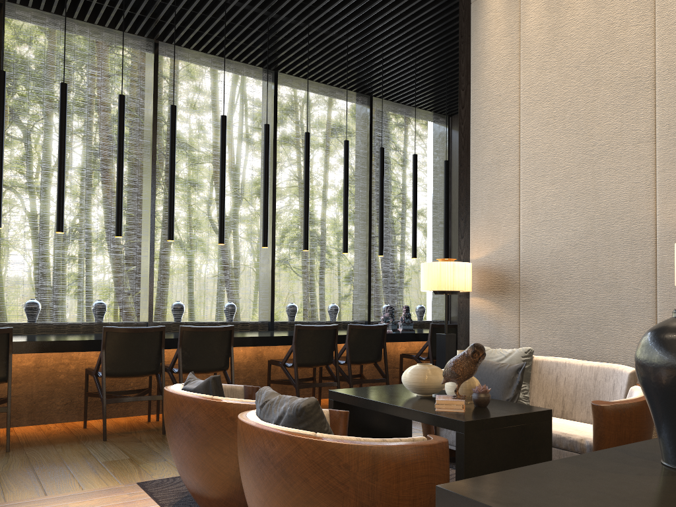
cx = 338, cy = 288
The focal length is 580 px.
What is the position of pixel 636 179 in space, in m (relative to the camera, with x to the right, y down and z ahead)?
(1.76, -0.64, 3.44)

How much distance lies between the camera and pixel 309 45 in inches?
263

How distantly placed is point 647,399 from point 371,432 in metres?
1.83

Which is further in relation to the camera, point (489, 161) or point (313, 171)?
point (313, 171)

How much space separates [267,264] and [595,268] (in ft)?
14.5

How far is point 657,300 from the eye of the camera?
3.33m

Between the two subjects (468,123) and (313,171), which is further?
(313,171)

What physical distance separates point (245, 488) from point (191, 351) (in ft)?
9.29

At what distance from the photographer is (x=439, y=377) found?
3.02m

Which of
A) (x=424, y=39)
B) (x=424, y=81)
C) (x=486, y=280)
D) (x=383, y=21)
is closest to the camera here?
(x=486, y=280)

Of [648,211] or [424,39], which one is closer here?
[648,211]

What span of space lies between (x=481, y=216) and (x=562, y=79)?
1089 millimetres

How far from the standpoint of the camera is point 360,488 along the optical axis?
5.75ft

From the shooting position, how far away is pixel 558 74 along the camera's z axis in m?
3.90

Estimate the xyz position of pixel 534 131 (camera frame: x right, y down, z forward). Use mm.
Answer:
(1363, -1086, 4056)

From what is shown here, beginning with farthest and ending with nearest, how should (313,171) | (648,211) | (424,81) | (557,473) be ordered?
(313,171) > (424,81) > (648,211) > (557,473)

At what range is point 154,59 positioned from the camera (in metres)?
6.52

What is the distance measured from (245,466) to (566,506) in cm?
102

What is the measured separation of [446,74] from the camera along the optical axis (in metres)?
7.40

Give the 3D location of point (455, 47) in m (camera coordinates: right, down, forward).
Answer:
(1.33, -2.73, 6.61)

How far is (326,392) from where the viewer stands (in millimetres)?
6263

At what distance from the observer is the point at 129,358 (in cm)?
442

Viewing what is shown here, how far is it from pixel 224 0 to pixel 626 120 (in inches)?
156
